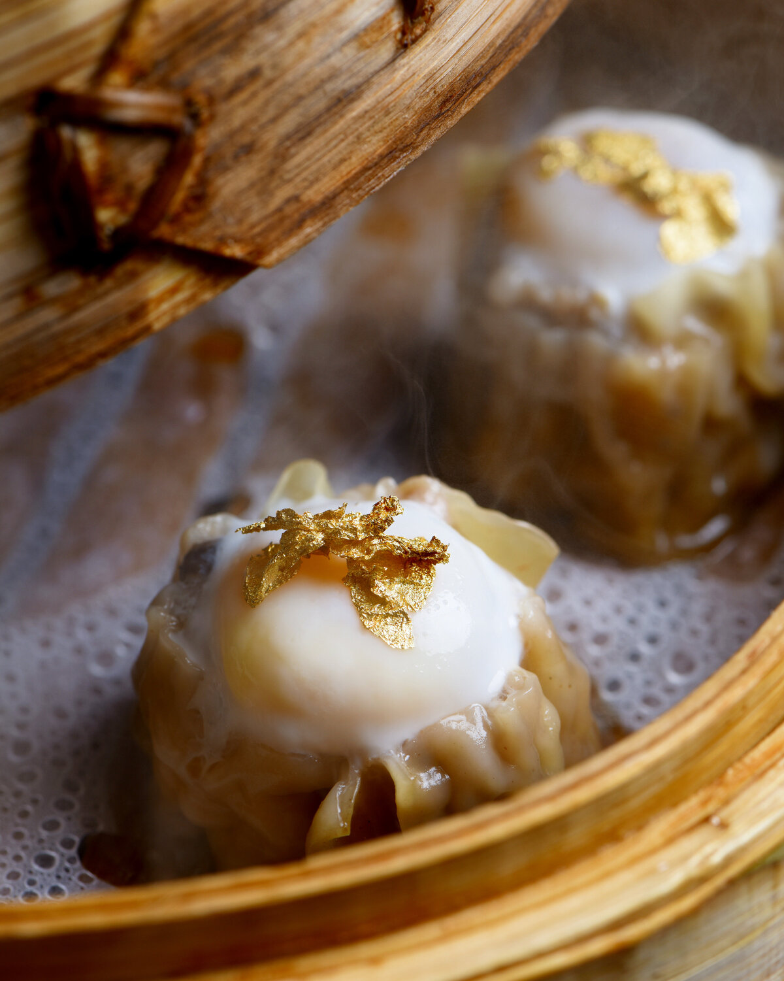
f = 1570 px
### Estimate the actual length of the gold leaf garnish at [365, 554].
[1] 21 mm
[2] 41 mm
1

### Does the steamed dumpling at [350, 695] measure less than 76 mm from side to side?
[1] No
[2] Yes
2

### Can you measure the gold leaf garnish at [365, 554] to the steamed dumpling at [350, 695]?
14 mm

### Say the depth of the gold leaf garnish at [365, 554].
[1] 160 mm
[2] 298 mm
1

